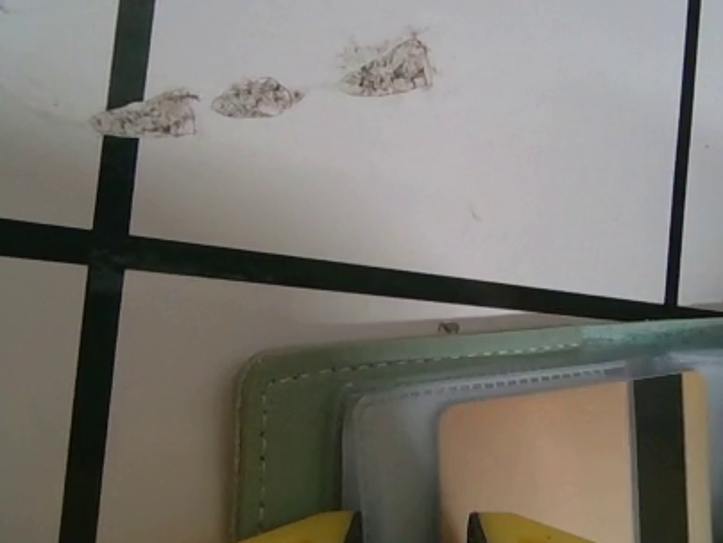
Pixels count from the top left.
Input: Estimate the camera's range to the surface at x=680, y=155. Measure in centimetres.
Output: 13.1 cm
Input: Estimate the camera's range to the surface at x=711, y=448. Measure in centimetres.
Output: 12.5 cm
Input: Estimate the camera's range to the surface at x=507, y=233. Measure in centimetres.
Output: 11.0 cm
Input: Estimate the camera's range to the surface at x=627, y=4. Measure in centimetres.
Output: 12.3 cm
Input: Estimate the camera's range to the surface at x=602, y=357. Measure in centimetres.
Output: 11.6 cm
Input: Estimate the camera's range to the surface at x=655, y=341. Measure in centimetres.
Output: 12.3 cm
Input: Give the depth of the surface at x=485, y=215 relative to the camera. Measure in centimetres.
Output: 10.8 cm
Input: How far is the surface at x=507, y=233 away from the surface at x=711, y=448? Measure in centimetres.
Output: 5.8 cm
